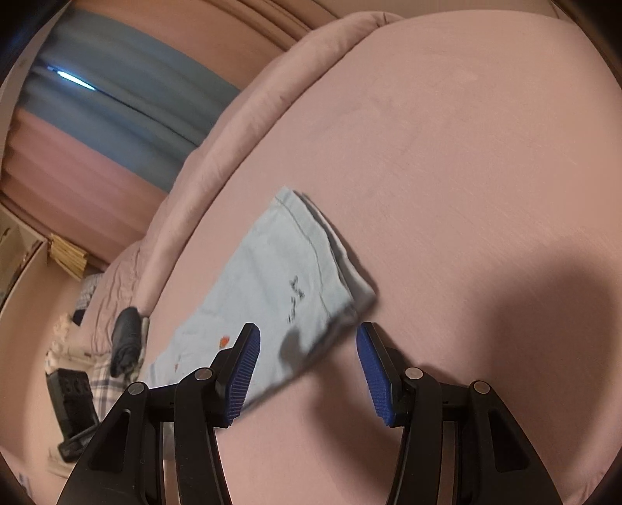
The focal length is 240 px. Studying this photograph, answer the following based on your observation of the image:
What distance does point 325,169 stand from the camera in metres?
0.203

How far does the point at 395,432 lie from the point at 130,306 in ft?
2.876

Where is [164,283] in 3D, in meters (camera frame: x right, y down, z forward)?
(-0.414, 0.056, 0.600)

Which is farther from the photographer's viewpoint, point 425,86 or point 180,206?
point 180,206

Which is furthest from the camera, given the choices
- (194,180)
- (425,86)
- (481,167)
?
(194,180)

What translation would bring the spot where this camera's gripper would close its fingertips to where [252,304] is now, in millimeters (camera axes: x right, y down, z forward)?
(-46, -4, 60)

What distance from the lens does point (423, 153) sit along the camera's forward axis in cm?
12.3

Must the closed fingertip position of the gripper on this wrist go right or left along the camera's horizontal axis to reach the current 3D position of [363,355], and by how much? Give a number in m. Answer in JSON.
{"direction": "right", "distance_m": 0.022}

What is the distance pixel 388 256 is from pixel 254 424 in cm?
13.6

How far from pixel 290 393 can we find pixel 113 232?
1678 mm

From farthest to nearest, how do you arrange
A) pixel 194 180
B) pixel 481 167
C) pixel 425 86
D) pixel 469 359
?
pixel 194 180, pixel 425 86, pixel 481 167, pixel 469 359

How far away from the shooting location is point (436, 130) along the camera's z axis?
0.120m

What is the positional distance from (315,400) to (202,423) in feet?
0.241

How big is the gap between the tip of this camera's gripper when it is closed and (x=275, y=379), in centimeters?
4.0

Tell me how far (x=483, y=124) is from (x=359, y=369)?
0.498ft

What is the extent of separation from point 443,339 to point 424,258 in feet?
0.126

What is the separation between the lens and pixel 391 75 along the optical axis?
0.614 ft

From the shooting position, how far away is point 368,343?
8.9 cm

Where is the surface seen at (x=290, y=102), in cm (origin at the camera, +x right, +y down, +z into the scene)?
(-3.7, -32.0, 39.6)

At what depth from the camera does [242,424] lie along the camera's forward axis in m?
0.140

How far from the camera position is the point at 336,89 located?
28.3cm

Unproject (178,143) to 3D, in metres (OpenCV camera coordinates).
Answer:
(-0.683, -0.634, 1.008)

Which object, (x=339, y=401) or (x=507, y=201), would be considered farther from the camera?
(x=339, y=401)

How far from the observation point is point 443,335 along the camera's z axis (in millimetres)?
80

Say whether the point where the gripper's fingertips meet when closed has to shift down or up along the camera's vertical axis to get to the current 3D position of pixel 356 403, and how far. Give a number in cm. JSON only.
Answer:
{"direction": "down", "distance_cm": 2.6}

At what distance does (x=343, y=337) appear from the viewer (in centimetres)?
11.8

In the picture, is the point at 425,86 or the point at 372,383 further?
the point at 425,86
